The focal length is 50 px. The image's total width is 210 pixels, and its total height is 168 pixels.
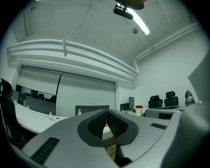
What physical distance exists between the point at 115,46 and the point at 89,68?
1.63 metres

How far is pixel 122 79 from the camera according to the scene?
6.409 ft

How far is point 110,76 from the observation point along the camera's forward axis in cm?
167.3

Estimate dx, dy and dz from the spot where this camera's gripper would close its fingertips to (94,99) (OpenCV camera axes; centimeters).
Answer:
(-33.4, 38.9, 130.7)

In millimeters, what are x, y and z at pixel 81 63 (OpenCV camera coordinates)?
(-660, -579, 1221)

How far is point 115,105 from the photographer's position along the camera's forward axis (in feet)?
5.62

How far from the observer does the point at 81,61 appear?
46.82 inches

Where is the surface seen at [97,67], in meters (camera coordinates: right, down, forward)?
(-0.252, -0.507, 1.435)

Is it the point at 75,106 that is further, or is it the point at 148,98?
the point at 148,98

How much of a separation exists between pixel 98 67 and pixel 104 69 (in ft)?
0.60

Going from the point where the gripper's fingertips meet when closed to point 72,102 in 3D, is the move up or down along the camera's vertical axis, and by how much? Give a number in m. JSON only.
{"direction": "down", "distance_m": 0.408}

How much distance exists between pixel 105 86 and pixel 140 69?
6.414 feet

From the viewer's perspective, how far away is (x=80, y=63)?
3.999 feet

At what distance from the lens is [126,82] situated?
2078mm

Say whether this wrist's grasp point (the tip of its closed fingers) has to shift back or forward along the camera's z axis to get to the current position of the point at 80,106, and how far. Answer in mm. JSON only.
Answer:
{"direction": "forward", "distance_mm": 837}

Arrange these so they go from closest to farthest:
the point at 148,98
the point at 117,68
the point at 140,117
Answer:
the point at 140,117 < the point at 117,68 < the point at 148,98

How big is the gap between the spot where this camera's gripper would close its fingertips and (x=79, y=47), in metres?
1.16

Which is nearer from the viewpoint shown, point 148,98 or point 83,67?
point 83,67

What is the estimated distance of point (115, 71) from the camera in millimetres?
1708

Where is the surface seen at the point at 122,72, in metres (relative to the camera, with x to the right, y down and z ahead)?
(0.659, -0.492, 1.902)

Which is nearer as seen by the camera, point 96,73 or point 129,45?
point 96,73

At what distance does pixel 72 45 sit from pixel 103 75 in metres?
1.14

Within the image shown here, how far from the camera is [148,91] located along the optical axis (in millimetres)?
1670

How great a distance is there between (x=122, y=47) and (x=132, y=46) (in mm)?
451

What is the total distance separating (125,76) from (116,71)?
0.53m

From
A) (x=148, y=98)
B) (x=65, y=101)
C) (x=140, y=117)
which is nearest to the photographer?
(x=140, y=117)

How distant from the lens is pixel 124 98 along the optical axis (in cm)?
178.5
